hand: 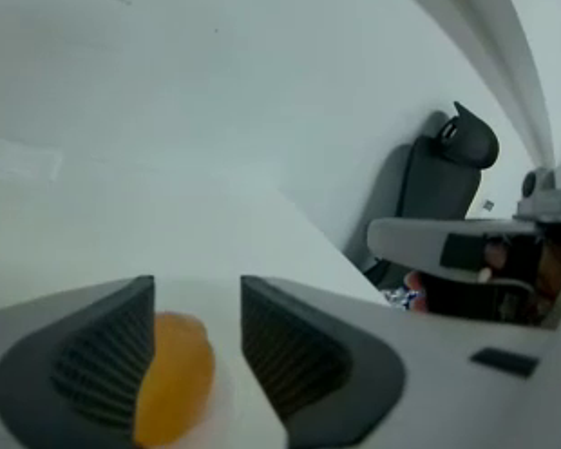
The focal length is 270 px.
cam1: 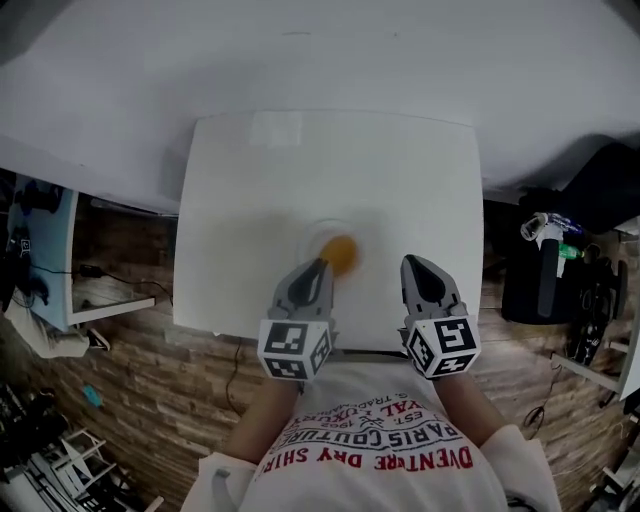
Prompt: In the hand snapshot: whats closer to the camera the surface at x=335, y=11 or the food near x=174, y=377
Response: the food near x=174, y=377

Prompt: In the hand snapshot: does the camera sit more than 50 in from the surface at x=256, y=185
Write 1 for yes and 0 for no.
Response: 0

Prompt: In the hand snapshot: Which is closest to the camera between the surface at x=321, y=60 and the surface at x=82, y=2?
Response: the surface at x=82, y=2

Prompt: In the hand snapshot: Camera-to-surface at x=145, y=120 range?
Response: about 15.6 in

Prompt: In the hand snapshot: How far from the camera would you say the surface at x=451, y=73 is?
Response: about 29.8 in

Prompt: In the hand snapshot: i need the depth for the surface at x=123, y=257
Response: about 10.9 in

